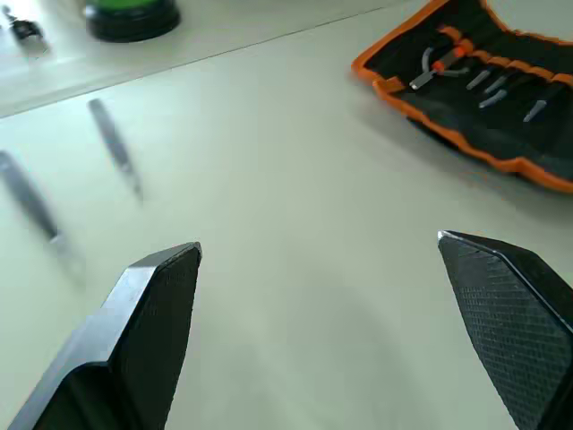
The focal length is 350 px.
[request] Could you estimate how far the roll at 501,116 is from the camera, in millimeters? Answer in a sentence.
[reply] The range from the camera to the roll at 501,116 is 223 millimeters.
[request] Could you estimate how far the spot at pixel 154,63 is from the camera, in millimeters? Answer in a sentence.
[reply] The range from the camera to the spot at pixel 154,63 is 271 millimeters.
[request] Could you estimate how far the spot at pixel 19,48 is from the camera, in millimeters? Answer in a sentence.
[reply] The range from the camera to the spot at pixel 19,48 is 286 millimeters.
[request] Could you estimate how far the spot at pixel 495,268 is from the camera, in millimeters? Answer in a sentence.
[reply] The range from the camera to the spot at pixel 495,268 is 75 millimeters.
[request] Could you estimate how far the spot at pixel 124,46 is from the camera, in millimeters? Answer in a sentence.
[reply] The range from the camera to the spot at pixel 124,46 is 290 millimeters.
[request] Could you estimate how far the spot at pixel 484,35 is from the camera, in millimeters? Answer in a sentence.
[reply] The range from the camera to the spot at pixel 484,35 is 281 millimeters.
